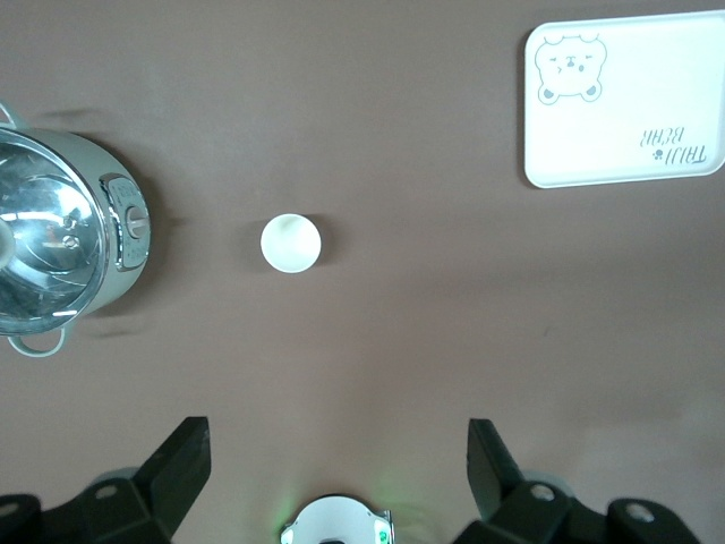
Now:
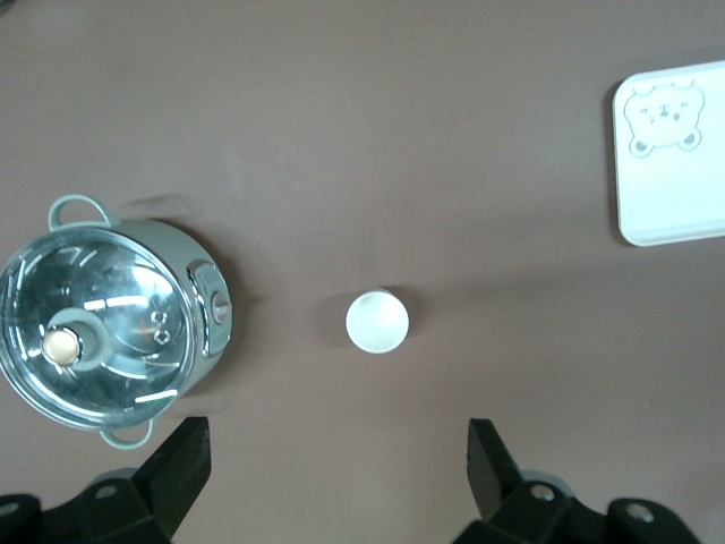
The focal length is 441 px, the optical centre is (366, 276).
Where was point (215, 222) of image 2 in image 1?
[136, 141]
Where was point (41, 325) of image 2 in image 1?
out of view
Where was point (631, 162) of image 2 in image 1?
[539, 108]
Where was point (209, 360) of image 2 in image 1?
[124, 274]
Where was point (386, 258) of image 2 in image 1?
[307, 187]
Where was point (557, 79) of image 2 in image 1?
[476, 22]
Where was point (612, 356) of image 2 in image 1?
[513, 290]
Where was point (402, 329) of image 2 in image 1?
[315, 251]
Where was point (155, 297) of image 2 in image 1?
[71, 214]
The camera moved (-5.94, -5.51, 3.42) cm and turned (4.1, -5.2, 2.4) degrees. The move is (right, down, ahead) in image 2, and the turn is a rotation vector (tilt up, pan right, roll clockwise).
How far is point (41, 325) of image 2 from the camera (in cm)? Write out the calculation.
Same point in image 1: out of view, so can't triangulate
Depth: about 52.1 cm
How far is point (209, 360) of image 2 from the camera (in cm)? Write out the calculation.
Same point in image 1: (124, 274)
Lens distortion: small
Corrected for the turn = (124, 274) rotated by (-4.1, 5.2, -2.4) degrees = (174, 314)
Shift in y = 314 - 360 = -46 px
Pixels from centre = 314 - 276 = 38 px
Depth = (focal length * move down - pixels from centre * move ahead) / shift = (441 * (-5.51) - 38 * 3.42) / (-46) = (-2429.91 - 129.96) / (-46) = -2559.87 / (-46) = 55.6 cm
